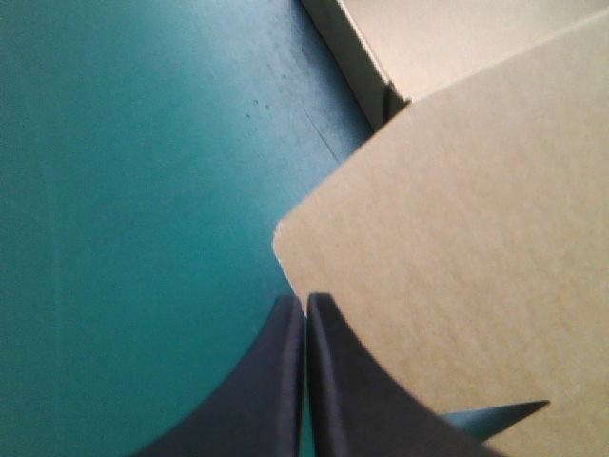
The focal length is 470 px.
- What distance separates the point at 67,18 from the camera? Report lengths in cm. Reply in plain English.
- The estimated depth of the point at 67,18 from the camera is 39.5 cm.
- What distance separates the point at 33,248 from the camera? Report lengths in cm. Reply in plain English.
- The estimated depth of the point at 33,248 from the camera is 34.4 cm.
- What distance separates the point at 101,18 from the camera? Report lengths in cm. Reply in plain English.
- The estimated depth of the point at 101,18 from the camera is 39.3 cm.
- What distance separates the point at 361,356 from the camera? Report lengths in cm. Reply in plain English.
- The estimated depth of the point at 361,356 from the camera is 8.6 cm.
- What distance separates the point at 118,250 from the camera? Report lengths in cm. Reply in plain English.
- The estimated depth of the point at 118,250 from the camera is 33.7 cm.
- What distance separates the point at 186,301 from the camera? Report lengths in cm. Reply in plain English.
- The estimated depth of the point at 186,301 from the camera is 32.3 cm.
